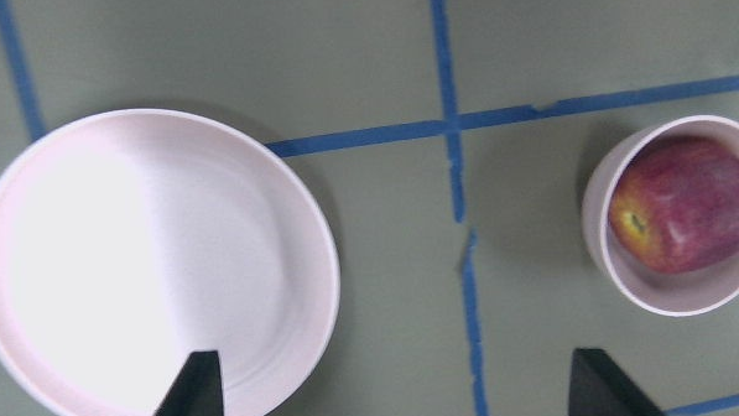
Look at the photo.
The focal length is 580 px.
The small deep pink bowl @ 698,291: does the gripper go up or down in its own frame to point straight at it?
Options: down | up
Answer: down
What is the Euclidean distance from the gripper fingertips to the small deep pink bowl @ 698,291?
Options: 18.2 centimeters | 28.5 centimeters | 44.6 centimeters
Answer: 28.5 centimeters
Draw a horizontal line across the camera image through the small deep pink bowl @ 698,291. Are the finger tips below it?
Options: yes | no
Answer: yes
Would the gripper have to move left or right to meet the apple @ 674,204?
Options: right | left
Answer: right
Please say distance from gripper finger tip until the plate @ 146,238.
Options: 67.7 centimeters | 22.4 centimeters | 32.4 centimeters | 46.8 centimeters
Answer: 22.4 centimeters
